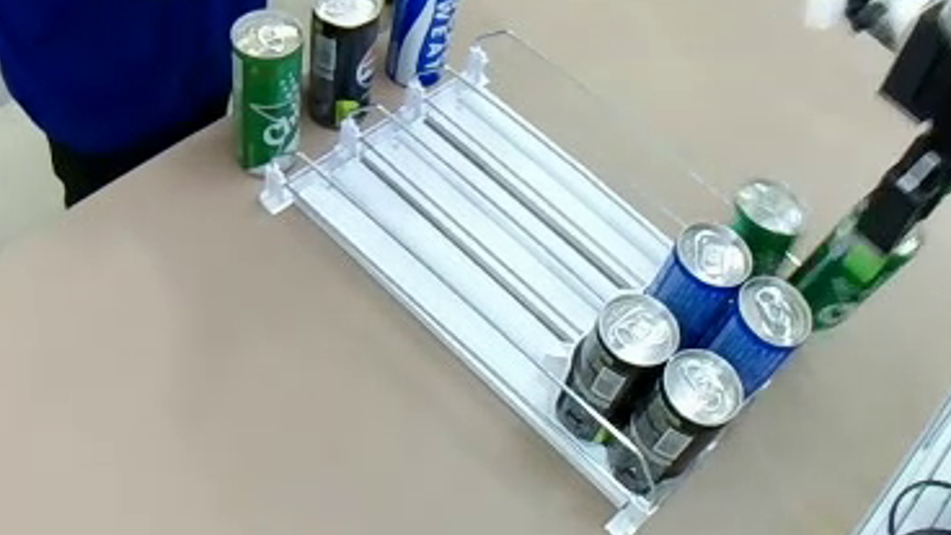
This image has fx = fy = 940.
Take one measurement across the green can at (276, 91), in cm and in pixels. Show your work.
Real span ≈ 5.0 cm
Edges: (233, 91), (301, 91)
Span in pixels = 301 - 233 = 68 px
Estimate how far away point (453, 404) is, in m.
0.66
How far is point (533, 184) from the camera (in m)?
0.76
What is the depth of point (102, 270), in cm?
65.2
